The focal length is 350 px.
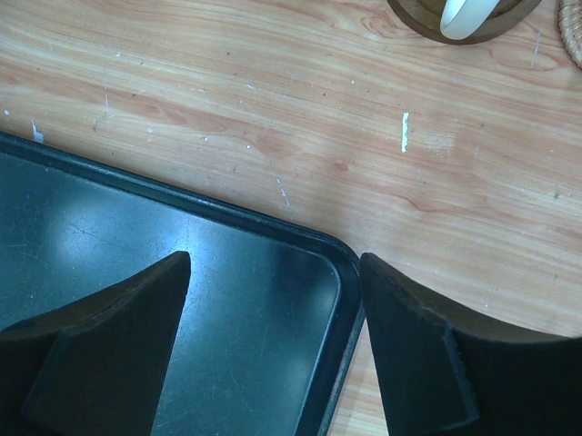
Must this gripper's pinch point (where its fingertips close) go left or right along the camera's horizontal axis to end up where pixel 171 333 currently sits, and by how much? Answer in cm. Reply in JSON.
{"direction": "left", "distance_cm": 3.6}

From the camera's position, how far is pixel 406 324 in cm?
9.3

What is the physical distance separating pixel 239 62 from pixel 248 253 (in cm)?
13.0

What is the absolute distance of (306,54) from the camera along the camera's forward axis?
0.773 feet

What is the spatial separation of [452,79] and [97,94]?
240 millimetres

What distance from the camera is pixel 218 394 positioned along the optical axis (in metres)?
0.241

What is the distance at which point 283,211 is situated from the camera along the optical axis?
23.8cm

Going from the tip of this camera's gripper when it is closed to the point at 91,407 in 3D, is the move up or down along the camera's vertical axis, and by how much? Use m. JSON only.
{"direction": "down", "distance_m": 0.023}

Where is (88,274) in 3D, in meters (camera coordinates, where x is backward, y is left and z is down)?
(-0.243, 0.139, 0.041)

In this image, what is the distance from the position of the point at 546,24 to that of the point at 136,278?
0.285 meters

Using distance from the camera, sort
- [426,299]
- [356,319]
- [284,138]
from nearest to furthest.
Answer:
[426,299] < [356,319] < [284,138]

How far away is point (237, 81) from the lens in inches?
9.37

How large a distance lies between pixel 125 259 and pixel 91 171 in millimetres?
63

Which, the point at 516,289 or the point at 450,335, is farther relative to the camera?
the point at 516,289

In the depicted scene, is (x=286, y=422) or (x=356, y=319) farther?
(x=286, y=422)

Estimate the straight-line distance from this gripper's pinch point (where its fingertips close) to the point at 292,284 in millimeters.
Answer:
92

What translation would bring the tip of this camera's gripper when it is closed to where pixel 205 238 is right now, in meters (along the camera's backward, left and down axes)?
(-0.090, 0.049, -0.004)

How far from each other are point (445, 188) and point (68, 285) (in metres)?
0.266

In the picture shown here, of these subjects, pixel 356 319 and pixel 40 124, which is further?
pixel 40 124

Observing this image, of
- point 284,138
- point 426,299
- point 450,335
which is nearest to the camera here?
point 450,335

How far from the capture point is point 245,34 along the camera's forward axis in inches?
9.33

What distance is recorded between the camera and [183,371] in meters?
0.242

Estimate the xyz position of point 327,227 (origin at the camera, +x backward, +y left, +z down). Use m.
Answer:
(-0.237, -0.026, 0.008)

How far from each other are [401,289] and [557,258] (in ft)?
0.635

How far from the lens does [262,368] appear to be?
0.784ft

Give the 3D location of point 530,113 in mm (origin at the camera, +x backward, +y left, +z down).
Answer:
(-230, -159, -68)

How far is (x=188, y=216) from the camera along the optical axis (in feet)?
0.785
